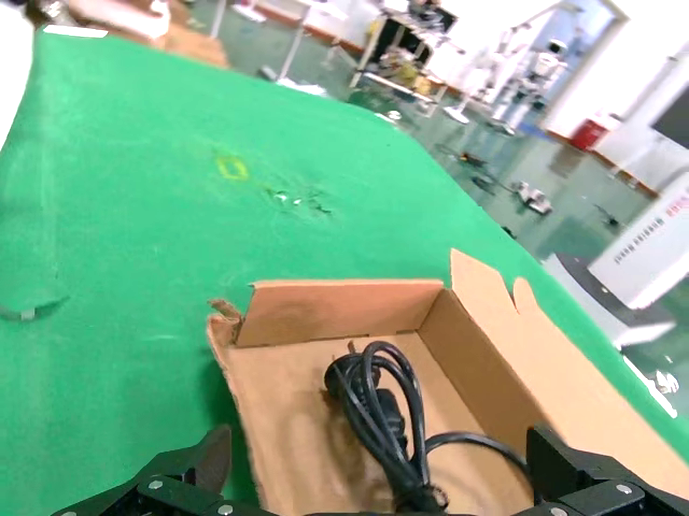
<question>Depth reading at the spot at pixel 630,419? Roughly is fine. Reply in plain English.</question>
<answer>From the lens, the spot at pixel 630,419 is about 42 centimetres away.</answer>
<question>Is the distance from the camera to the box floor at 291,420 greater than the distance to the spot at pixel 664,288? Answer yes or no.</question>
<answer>no</answer>
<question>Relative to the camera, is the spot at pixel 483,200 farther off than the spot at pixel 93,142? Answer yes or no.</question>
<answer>yes</answer>
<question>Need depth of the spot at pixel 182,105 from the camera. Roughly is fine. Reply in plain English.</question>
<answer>Along the camera's viewing axis, the spot at pixel 182,105 is 51 centimetres out.</answer>
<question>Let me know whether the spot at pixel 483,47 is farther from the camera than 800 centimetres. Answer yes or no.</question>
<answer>no</answer>
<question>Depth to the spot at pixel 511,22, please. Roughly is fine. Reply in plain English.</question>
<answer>The spot at pixel 511,22 lies at roughly 502 centimetres from the camera.</answer>
